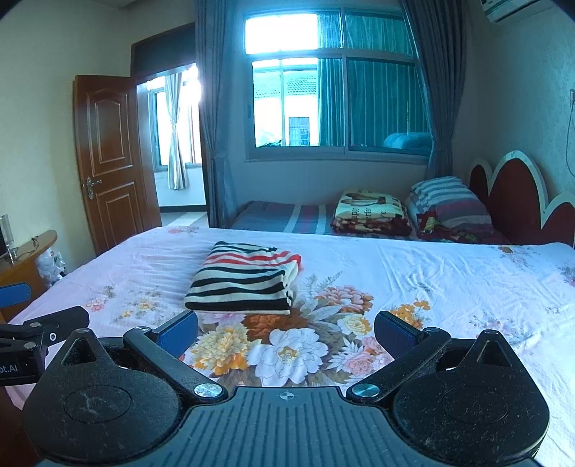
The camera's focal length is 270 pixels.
Point to a brown door.
(x=111, y=162)
For the log: distance between point (x=341, y=164) and point (x=471, y=134)?
123 cm.
